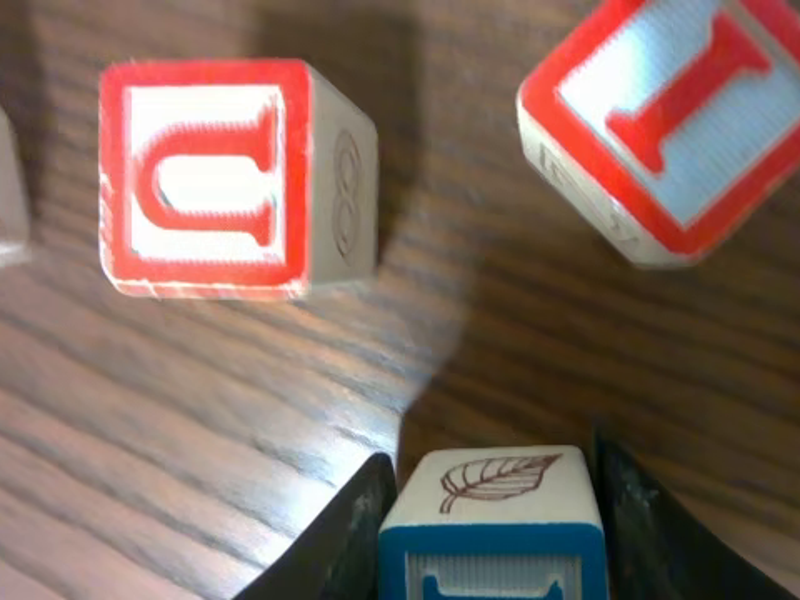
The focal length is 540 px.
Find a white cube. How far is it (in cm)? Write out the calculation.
Position in the image: (490, 527)
Endpoints: (384, 523), (600, 523)
Span in pixels = 600 - 384 = 216 px
True span ~ 2.8 cm
Distance = focal length * true span / span in pixels = 540 * 2.8 / 216 = 7.0 cm
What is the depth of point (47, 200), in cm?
10.7
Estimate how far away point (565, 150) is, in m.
0.066
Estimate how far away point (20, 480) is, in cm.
11.1
